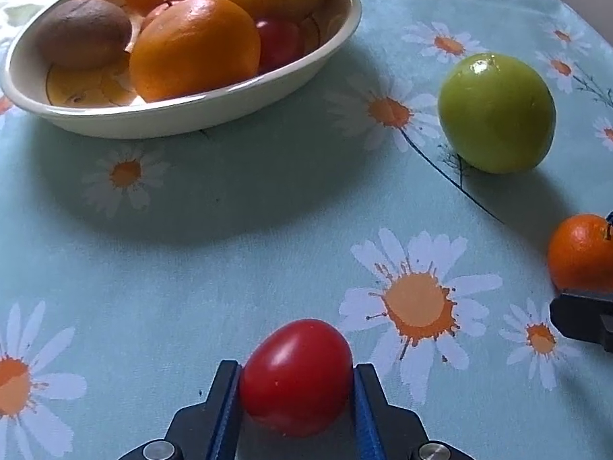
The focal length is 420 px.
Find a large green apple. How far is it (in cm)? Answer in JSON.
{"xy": [495, 112], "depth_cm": 14.0}
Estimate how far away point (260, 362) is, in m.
0.11
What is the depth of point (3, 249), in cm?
14.6
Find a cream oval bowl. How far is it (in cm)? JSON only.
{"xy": [192, 116], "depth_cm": 14.8}
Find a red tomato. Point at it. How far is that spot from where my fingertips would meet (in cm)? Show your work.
Where the fingertips would meet: at (297, 376), depth: about 13.1 cm
Red tomato: at (296, 378), depth: about 10.2 cm
Forward = object depth - fingertip depth = 10.2 - 13.1 = -2.9 cm
Right of the fingertips: about 0.0 cm
Down from the fingertips: about -0.7 cm
Distance = sqrt(forward^2 + right^2 + down^2) = sqrt((-2.9)^2 + 0.0^2 + (-0.7)^2) = 3.0 cm
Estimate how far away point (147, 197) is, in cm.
16.0
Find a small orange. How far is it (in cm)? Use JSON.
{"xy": [587, 254], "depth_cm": 12.6}
